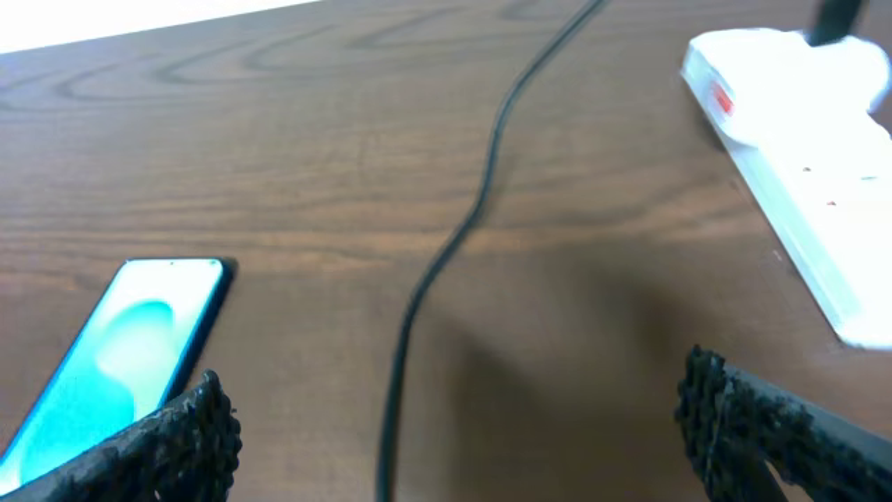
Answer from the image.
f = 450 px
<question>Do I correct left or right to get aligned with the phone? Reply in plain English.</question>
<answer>With respect to the fingers, the phone is located on the left.</answer>
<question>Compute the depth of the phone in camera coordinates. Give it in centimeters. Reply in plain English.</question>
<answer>Looking through the camera, the phone is about 23.1 centimeters away.</answer>
